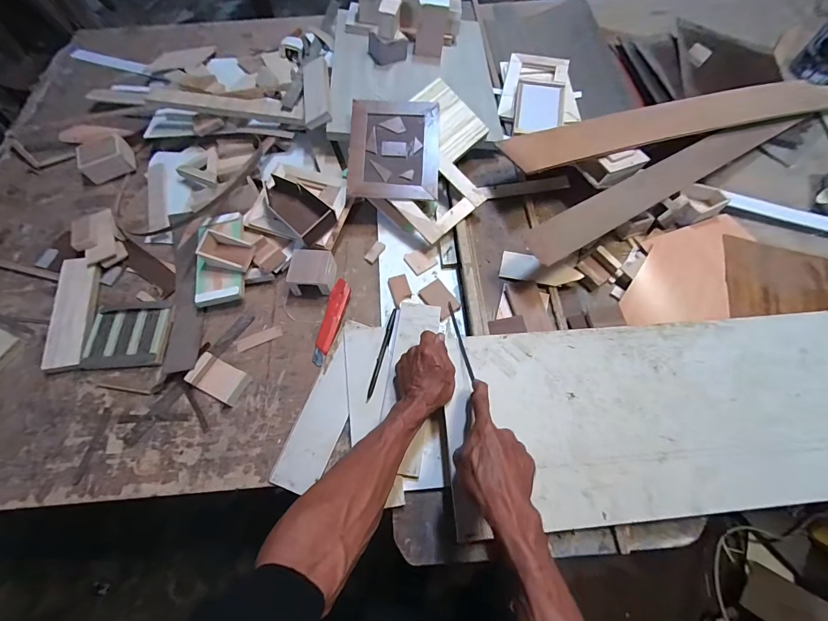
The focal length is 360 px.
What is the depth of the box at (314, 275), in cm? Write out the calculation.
Edge pixels: (287, 273), (337, 273)
Physical span parallel to the image plane ≈ 8.7 cm
Apparent span = 337 - 287 = 50 px
Depth = focal length × physical span / apparent span = 360 × 8.7 / 50 = 62.6 cm
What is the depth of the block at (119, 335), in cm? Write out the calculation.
Edge pixels: (86, 341), (167, 337)
Physical span parallel to the image plane ≈ 13.4 cm
Apparent span = √((167 - 86)² + (341 - 337)²) = 81 px
Depth = focal length × physical span / apparent span = 360 × 13.4 / 81 = 59.6 cm
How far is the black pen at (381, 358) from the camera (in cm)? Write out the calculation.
Edge pixels: (395, 308), (369, 399)
Physical span parallel to the image plane ≈ 15.1 cm
Apparent span = √((395 - 369)² + (399 - 308)²) = 95 px
Depth = focal length × physical span / apparent span = 360 × 15.1 / 95 = 57.2 cm
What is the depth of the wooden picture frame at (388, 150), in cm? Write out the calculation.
Edge pixels: (393, 102), (393, 200)
Physical span parallel to the image plane ≈ 18.1 cm
Apparent span = 200 - 102 = 98 px
Depth = focal length × physical span / apparent span = 360 × 18.1 / 98 = 66.5 cm
